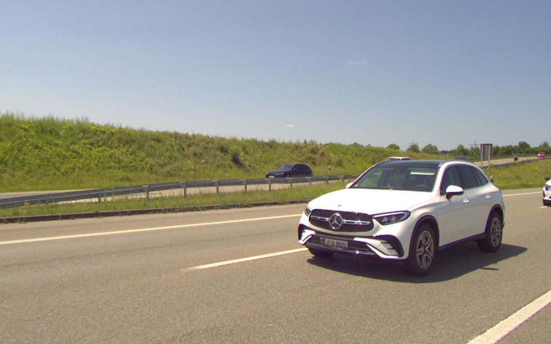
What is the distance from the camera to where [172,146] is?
36.2 metres

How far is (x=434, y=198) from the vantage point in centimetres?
675

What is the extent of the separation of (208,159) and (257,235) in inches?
1117

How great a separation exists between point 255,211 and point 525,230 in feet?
24.6

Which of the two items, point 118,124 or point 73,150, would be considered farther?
point 118,124

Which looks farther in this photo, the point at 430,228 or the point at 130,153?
the point at 130,153

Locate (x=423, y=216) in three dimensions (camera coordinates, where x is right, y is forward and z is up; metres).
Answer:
(2.02, 6.35, -0.59)

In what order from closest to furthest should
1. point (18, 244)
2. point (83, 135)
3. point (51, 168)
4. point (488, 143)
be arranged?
point (18, 244)
point (51, 168)
point (83, 135)
point (488, 143)

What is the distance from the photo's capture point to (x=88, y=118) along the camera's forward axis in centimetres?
3305

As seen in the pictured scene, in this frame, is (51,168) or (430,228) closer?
(430,228)

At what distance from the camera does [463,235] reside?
24.2ft

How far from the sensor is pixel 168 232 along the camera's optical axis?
968 centimetres

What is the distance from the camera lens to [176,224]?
11.1m

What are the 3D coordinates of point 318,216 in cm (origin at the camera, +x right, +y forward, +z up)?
(69, 728, -70)

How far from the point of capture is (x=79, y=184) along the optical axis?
24.1 metres

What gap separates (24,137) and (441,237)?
89.9 ft

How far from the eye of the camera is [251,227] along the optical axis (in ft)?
35.8

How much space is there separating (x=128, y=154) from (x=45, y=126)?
603cm

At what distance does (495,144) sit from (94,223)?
53136 millimetres

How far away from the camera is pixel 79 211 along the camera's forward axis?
12.0m

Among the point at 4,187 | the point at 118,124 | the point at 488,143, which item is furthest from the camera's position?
the point at 488,143

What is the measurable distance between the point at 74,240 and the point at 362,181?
5710 millimetres

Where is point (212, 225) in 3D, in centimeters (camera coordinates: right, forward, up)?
(-162, 1094, -131)
